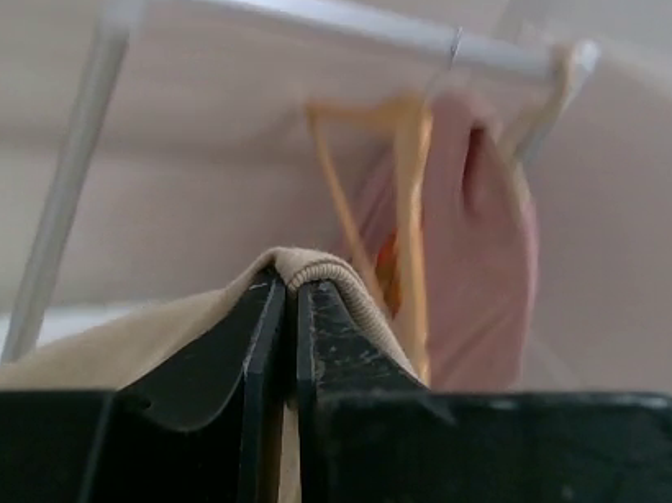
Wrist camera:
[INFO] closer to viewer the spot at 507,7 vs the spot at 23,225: spot at 23,225
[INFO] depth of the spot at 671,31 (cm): 113.3
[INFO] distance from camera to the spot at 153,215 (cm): 77.9
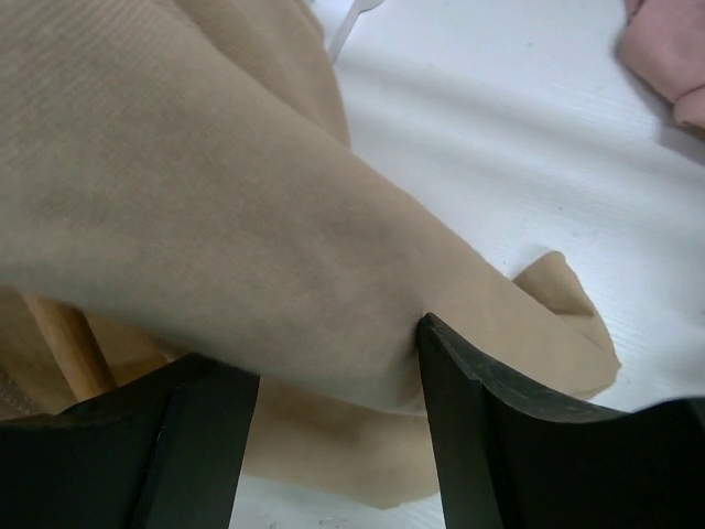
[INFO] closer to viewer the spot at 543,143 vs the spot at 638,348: spot at 638,348
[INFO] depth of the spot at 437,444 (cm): 11.6
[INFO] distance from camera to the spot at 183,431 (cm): 8.3
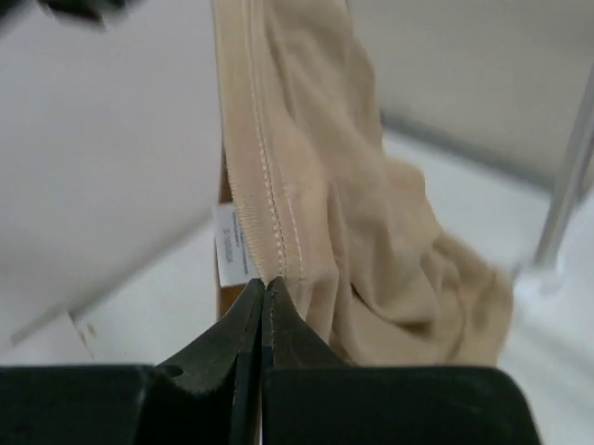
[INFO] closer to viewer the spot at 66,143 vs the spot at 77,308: spot at 66,143
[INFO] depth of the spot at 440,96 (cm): 82.8
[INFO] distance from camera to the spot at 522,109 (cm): 71.1
